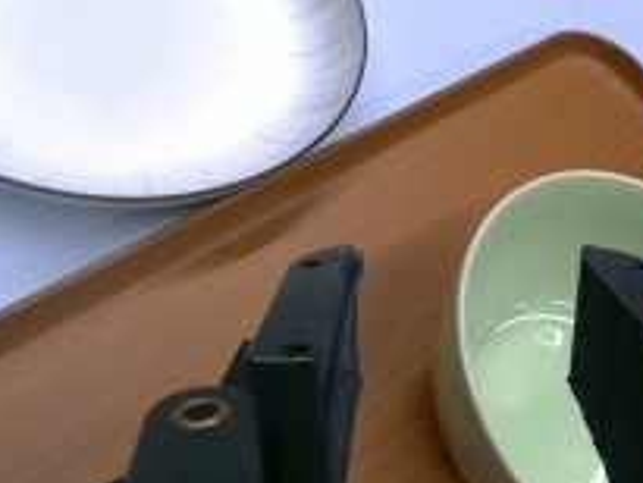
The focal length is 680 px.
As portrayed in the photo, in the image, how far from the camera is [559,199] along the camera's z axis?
0.21m

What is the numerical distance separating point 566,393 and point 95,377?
0.16 m

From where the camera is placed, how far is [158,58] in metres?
0.27

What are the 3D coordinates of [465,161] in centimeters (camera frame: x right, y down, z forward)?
(6.2, -3.4, 28.5)

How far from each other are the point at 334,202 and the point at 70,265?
93 mm

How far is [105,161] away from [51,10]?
7.0 cm

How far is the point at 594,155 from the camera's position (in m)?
0.31

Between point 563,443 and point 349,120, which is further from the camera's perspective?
point 349,120

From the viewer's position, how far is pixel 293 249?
246 mm

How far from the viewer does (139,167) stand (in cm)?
24.4

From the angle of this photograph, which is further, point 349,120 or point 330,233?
point 349,120

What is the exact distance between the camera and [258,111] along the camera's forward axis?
26.9cm

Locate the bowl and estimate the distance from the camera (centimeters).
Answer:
(522, 365), 24.0 centimeters

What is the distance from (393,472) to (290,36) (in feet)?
0.59

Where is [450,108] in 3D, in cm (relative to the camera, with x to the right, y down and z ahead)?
(5.6, -5.8, 29.4)

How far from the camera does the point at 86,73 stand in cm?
26.0

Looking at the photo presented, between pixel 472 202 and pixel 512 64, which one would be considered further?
pixel 512 64

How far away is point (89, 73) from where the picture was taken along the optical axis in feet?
0.85
